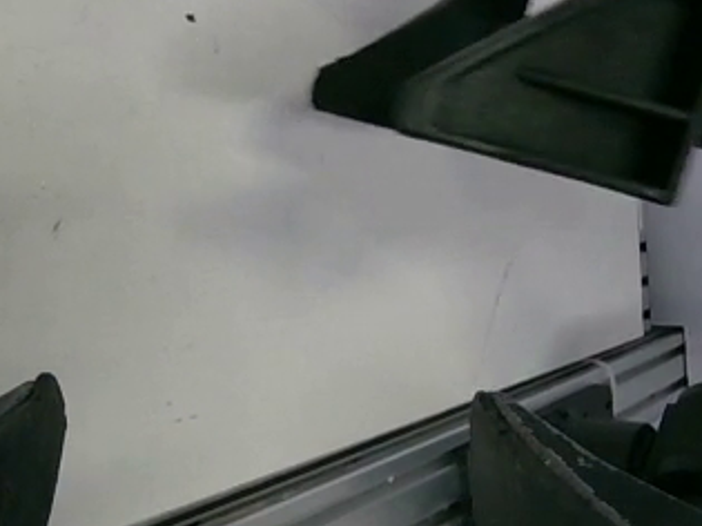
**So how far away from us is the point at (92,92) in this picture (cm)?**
approx. 30.7 cm

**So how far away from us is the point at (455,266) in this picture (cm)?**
approx. 49.5 cm

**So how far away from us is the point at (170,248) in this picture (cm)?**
approx. 33.3 cm

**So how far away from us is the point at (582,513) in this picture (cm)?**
approx. 9.2 cm

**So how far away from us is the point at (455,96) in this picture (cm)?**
approx. 23.7 cm

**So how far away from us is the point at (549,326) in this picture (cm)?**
approx. 58.5 cm

